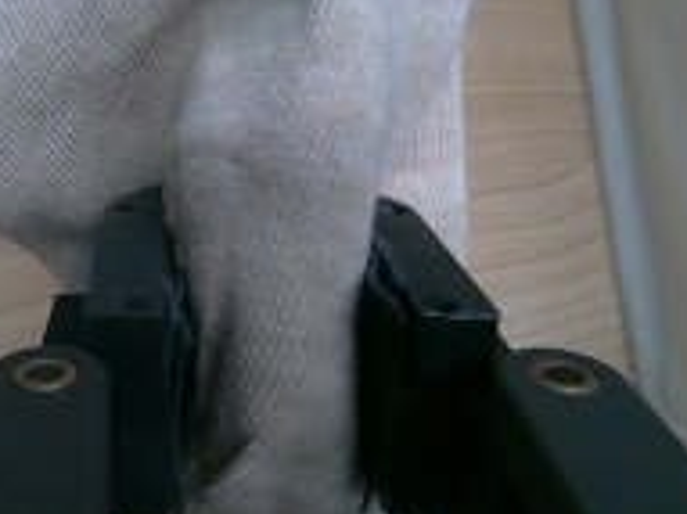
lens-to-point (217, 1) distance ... 8.8 cm
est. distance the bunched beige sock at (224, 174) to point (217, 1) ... 2.1 cm
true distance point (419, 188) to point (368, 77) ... 3.0 cm
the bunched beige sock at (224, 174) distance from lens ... 8.4 cm
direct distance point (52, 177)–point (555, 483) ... 6.9 cm
